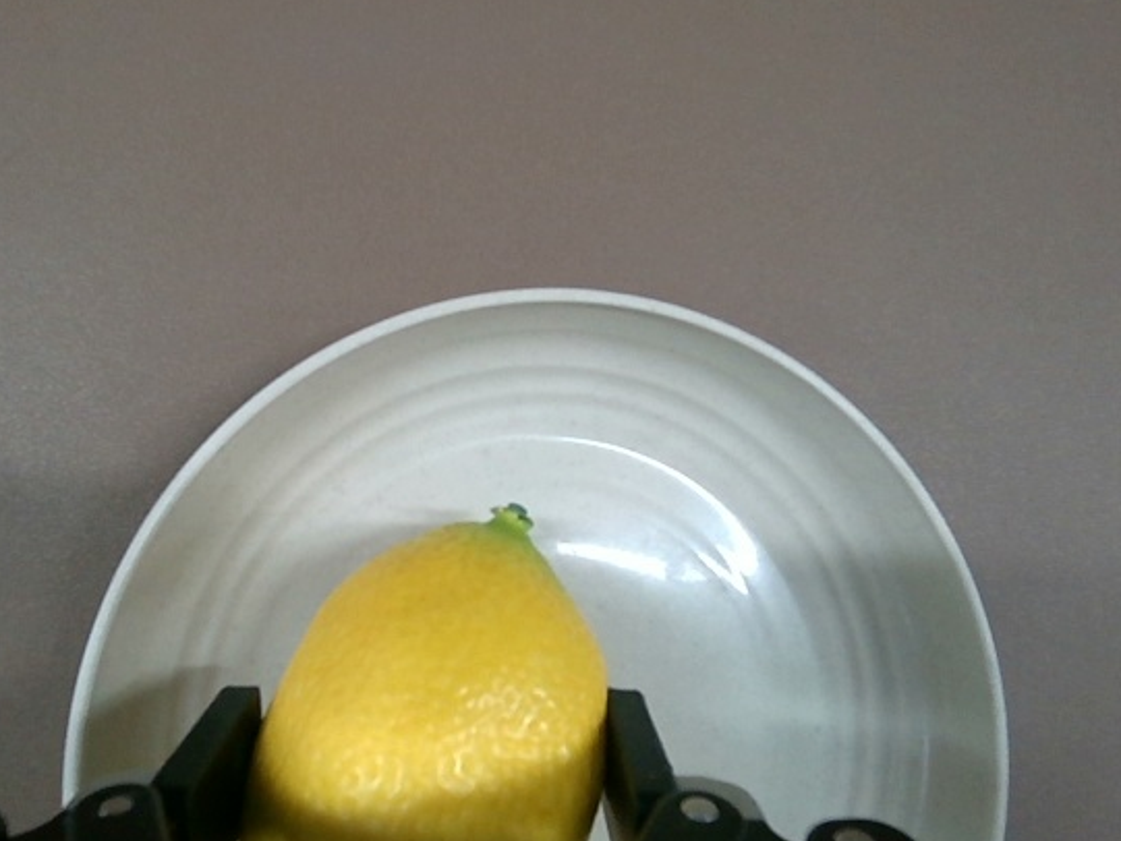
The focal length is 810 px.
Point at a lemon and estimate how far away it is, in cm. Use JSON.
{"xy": [429, 736], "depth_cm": 12.0}
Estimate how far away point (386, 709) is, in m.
0.12
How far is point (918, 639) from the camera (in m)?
0.18
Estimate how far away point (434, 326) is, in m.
0.17
